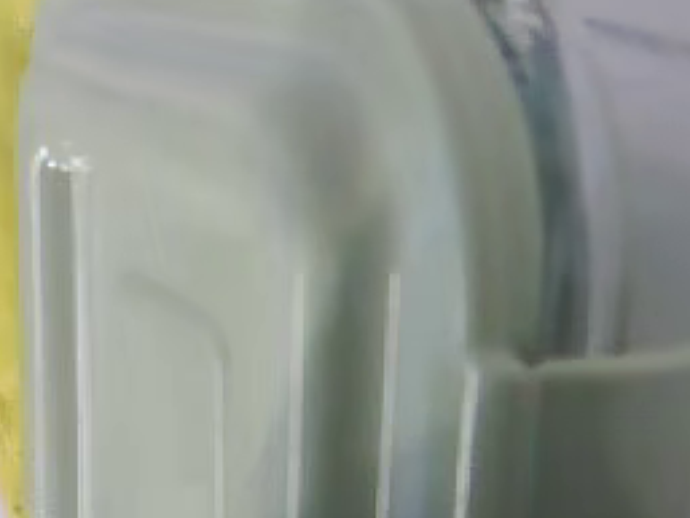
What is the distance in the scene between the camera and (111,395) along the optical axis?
0.488ft

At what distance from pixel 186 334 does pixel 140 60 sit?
2.8 centimetres

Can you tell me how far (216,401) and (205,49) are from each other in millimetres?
32

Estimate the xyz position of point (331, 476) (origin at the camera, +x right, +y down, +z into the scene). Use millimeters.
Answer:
(-1, 17, 103)

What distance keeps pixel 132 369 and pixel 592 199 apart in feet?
0.207

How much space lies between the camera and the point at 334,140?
4.09 inches

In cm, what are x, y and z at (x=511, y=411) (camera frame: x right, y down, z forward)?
(1.2, 1.1, 9.3)

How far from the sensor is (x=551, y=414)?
0.308 feet

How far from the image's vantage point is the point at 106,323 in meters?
0.149

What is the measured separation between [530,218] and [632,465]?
0.020 metres

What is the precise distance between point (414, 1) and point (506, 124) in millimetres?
13

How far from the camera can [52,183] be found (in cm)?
15.7

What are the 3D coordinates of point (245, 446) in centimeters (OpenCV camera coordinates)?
(-0.9, 1.7, 11.8)

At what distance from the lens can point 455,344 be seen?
0.095 metres

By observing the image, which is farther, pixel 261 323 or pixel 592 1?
pixel 592 1

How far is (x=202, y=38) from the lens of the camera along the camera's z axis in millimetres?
125

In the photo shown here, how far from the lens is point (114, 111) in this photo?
0.140 meters

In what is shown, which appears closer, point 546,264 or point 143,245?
point 546,264

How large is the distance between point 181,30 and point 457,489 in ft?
0.183

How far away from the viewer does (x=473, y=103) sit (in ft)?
0.320

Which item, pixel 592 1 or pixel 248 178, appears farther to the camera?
pixel 592 1
